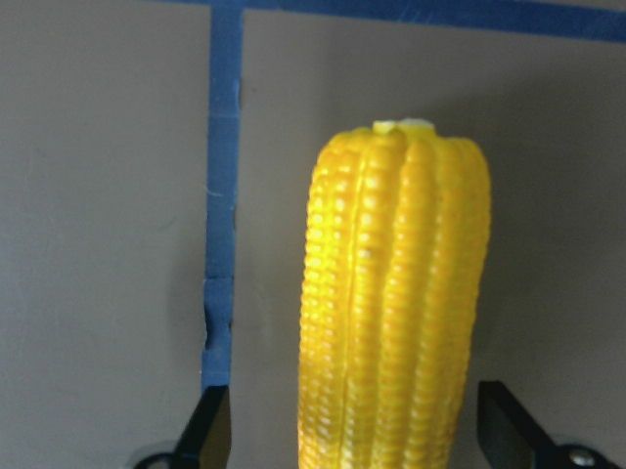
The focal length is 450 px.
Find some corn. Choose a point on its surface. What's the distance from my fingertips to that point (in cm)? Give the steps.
Where the fingertips would meet: pixel (350, 398), depth ≈ 16.0 cm
Corn: pixel (398, 207), depth ≈ 11.0 cm
Forward = object depth - fingertip depth = 11.0 - 16.0 = -5.0 cm
Right of the fingertips ≈ 0.8 cm
Down from the fingertips ≈ -6.5 cm
Total distance = √(forward² + right² + down²) = √((-5.0)² + 0.8² + (-6.5)²) = 8.2 cm
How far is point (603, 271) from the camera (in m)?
0.165
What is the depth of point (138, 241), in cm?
15.3
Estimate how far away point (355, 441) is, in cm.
12.6
